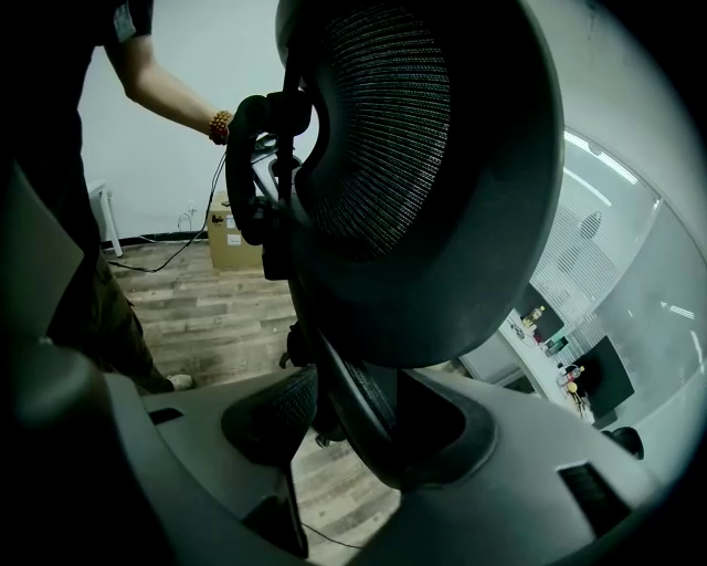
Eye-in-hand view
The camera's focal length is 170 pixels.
**Question:** Tell me how far into the scene the point at (229, 363) sits, measured from the camera. Tell me briefly.
**Answer:** 32.2 in, roughly.

**Question:** Looking at this photo, is the point at (264, 302) farther from the camera than the point at (210, 363)? True or false?
**Answer:** True

**Question:** Find the depth of the point at (234, 274). Tell me briefly.
**Answer:** 51.0 in.

**Question:** When you look at this photo, can you tell me which of the two, the point at (275, 349) or the point at (210, 276), is positioned farther away from the camera that took it? Answer in a sentence.
**Answer:** That's the point at (210, 276).

**Question:** what is distance of the point at (200, 313) to the camera
Answer in a sentence.
**Answer:** Its depth is about 37.0 in.

**Question:** How far is the point at (210, 276) away from the point at (234, 274)? Answer in a sentence.
**Answer:** My estimate is 8.5 in.

**Question:** What's the 3D distance the point at (229, 363) to the point at (200, 313)? Tell me briefly.
**Answer:** Looks like 17.9 in.

